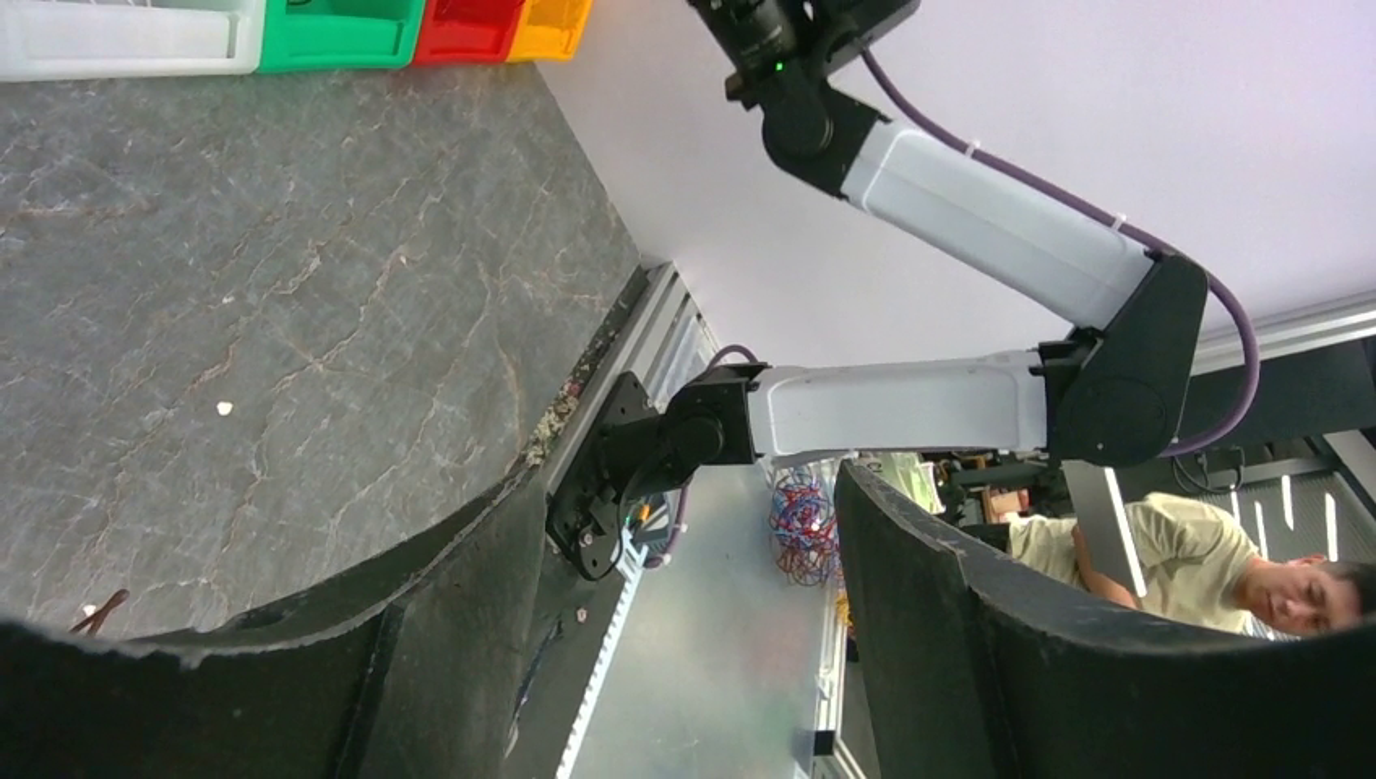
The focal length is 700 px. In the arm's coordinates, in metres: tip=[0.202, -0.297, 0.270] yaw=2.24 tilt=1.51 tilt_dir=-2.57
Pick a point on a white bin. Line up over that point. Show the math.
White bin: pixel (68, 39)
Where the gripper would land: (107, 641)
Gap right in the picture ≈ -0.114 m
Gap up in the picture ≈ 0.200 m
Picture right, in the arm's axes = (cos(yaw), sin(yaw)) = (cos(2.24), sin(2.24)) = (-0.620, 0.784)
Picture up, in the arm's axes = (-sin(yaw), cos(yaw)) = (-0.784, -0.620)
Move = gap right · picture right + gap up · picture up = -0.114 · (-0.620, 0.784) + 0.200 · (-0.784, -0.620) = (-0.086, -0.213) m
Target = tip + move = (0.202, -0.297) + (-0.086, -0.213) = (0.116, -0.510) m
Length of the move = √((-0.086)² + (-0.213)²) = 0.230 m
Already lined up (within 0.02 m)? 0.230 ≥ 0.02, so no
